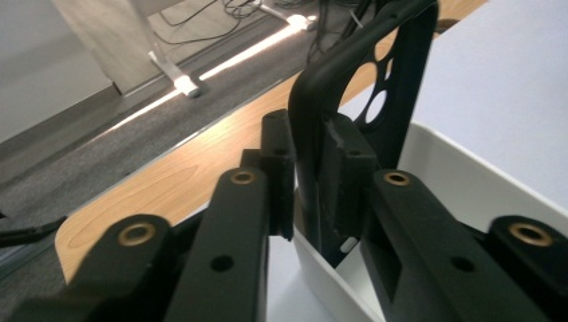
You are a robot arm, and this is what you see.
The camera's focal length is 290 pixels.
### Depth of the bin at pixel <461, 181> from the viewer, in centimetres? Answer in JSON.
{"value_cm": 15.8}

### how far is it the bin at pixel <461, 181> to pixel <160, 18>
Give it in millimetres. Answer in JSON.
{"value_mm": 2252}

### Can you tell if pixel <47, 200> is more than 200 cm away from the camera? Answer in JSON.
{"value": false}

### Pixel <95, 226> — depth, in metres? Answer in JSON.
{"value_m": 0.283}

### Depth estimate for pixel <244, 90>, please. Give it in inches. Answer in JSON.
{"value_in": 56.2}

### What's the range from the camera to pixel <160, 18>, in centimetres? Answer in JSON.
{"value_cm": 195.6}

